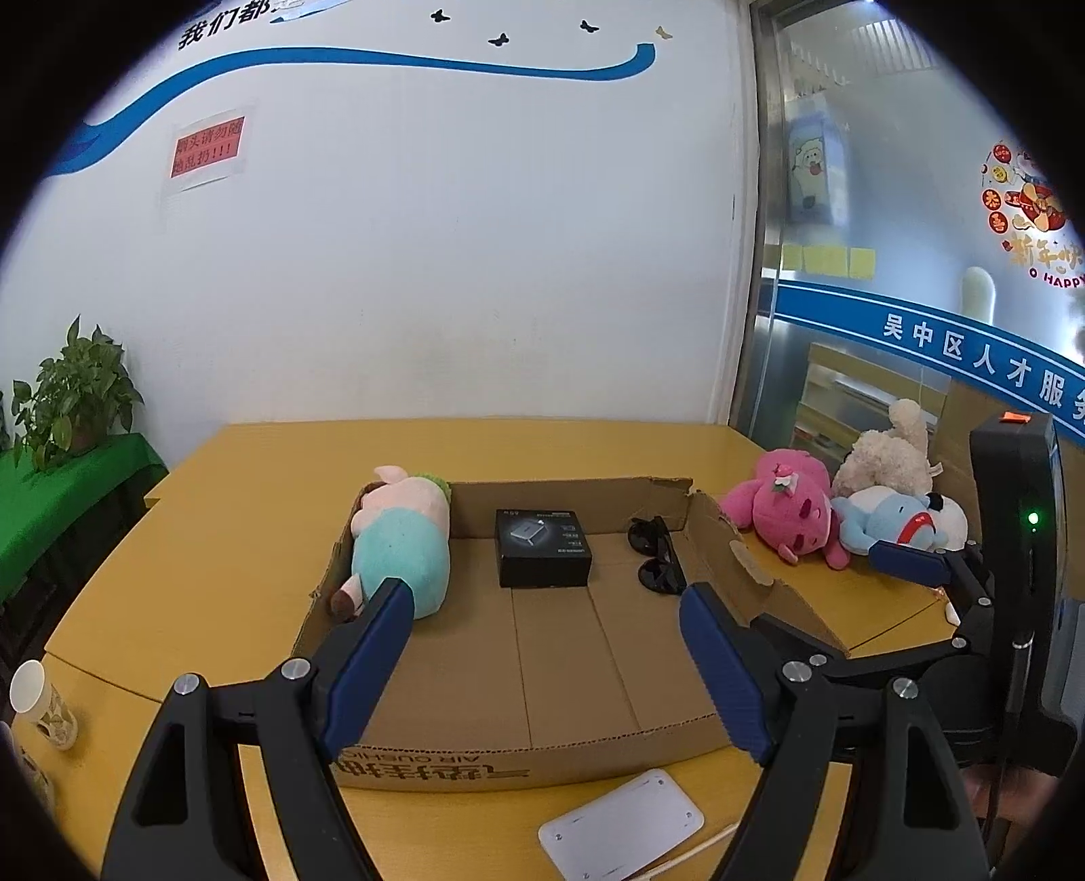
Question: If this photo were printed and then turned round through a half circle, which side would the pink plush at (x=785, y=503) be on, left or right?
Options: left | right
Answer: left

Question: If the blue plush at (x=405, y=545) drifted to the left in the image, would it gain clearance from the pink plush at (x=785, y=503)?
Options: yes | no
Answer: yes

